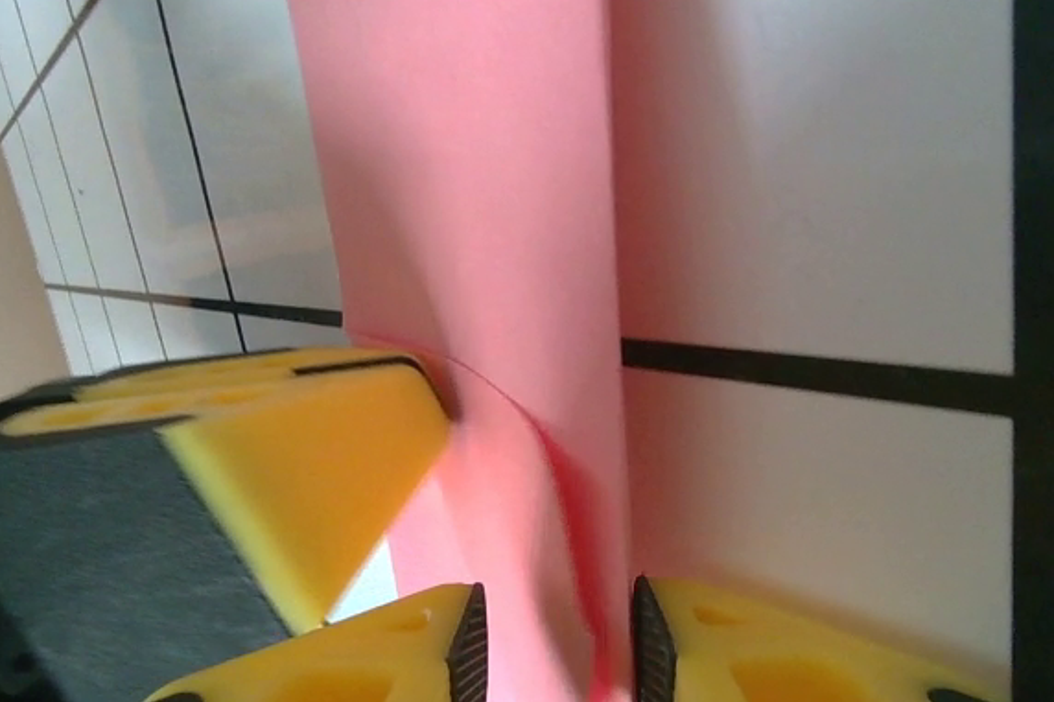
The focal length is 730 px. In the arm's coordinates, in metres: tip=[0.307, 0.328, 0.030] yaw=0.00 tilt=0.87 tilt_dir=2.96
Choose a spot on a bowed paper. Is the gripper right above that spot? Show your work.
Bowed paper: pixel (470, 175)
Going straight down, the gripper lands at: (624, 579)
Error right in the image: about -0.031 m
Error up in the image: about 0.052 m
Image right, in the arm's axes = (cos(yaw), sin(yaw)) = (cos(0.00), sin(0.00)) = (1.000, 0.000)
Image up, in the arm's axes = (-sin(yaw), cos(yaw)) = (0.000, 1.000)
Move = error right * image right + error up * image up = -0.031 * (1.000, 0.000) + 0.052 * (0.000, 1.000) = (-0.031, 0.052) m
Goal = tip + move = (0.307, 0.328) + (-0.031, 0.052) = (0.276, 0.380) m
Length of the move = sqrt((-0.031)^2 + 0.052^2) = 0.061 m
Lined up (within 0.02 m)? 0.061 >= 0.02, so no
